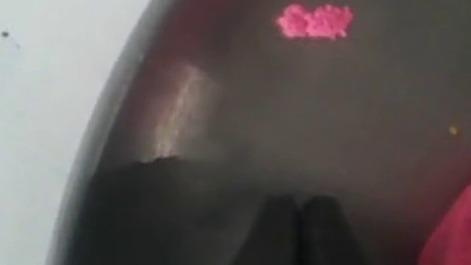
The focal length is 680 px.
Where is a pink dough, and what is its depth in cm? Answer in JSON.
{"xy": [329, 21], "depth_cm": 13.4}
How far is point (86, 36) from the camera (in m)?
0.133
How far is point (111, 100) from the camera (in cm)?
13.0
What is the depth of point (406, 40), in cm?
13.4
